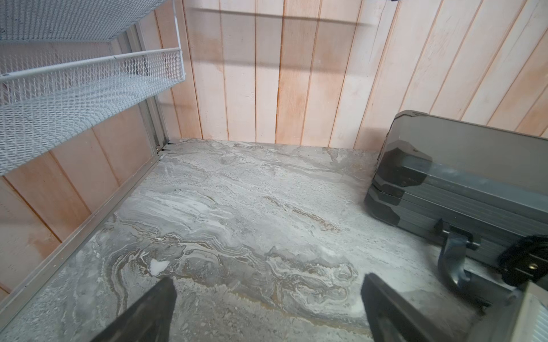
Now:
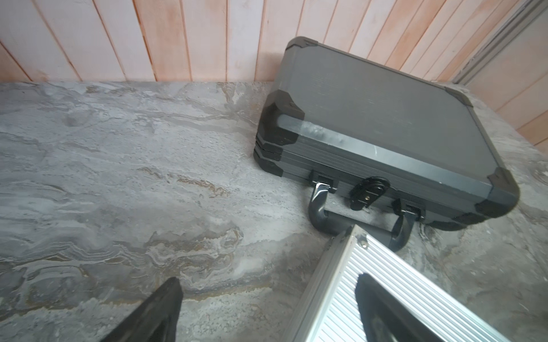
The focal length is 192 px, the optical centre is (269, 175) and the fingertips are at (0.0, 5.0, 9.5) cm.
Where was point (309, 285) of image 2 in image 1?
out of view
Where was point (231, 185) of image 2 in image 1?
[341, 224]
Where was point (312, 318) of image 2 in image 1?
out of view
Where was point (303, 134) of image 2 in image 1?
[433, 174]
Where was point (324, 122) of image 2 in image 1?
[457, 167]
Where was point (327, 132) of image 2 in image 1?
[464, 174]
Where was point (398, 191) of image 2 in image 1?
out of view
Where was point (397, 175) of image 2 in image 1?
out of view
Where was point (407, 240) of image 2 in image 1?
out of view
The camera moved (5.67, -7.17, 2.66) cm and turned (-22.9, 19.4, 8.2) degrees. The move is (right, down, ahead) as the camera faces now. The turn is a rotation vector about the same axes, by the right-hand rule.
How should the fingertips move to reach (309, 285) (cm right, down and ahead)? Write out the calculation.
Match in image 1: out of view, so can't triangulate
Depth by eye ≈ 20.7 cm
Right of the camera ≈ 4.3 cm
Down from the camera ≈ 11.2 cm
From the fingertips = (right, down, depth) − fingertips = (4.3, 11.2, 20.7) − (0.0, 5.0, 9.5) = (4.3, 6.2, 11.2) cm
Would closing now pinch that exact spot? no
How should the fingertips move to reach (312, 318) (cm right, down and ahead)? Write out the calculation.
Match in image 1: out of view, so can't triangulate
Depth by eye ≈ 14.9 cm
Right of the camera ≈ 3.4 cm
Down from the camera ≈ 10.4 cm
From the fingertips = (right, down, depth) − fingertips = (3.4, 10.4, 14.9) − (0.0, 5.0, 9.5) = (3.4, 5.4, 5.4) cm
Would closing now pinch that exact spot? no
